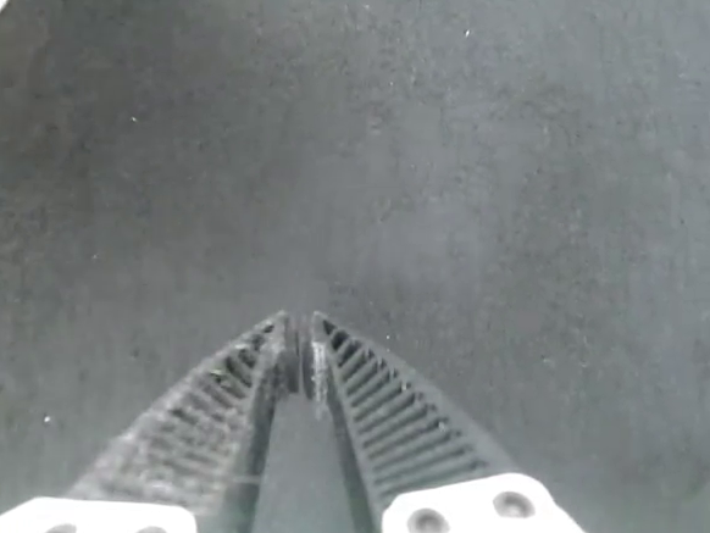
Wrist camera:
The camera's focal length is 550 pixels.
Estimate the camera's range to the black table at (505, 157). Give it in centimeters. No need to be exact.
19
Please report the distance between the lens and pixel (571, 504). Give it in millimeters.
173
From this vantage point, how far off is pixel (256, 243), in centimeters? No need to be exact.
16
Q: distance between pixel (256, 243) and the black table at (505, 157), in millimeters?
88
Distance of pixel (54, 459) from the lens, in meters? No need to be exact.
0.14
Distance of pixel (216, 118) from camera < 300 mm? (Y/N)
Y
